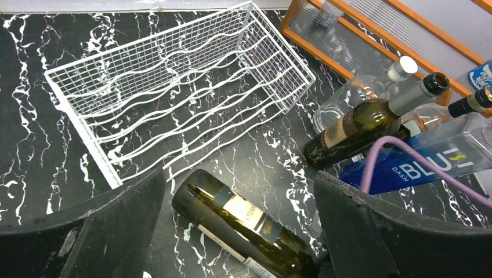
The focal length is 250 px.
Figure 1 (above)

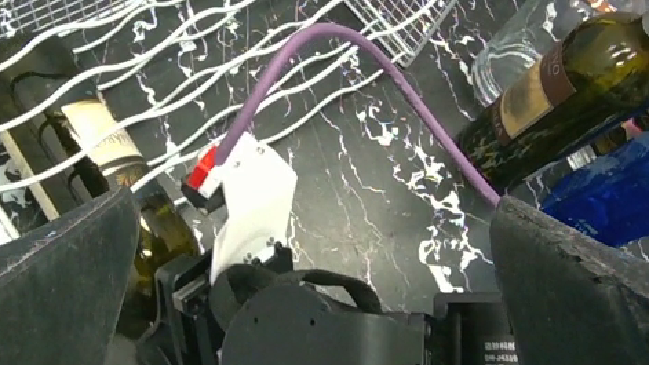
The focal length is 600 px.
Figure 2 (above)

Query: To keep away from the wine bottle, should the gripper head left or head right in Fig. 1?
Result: Left.
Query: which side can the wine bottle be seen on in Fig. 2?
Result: Left.
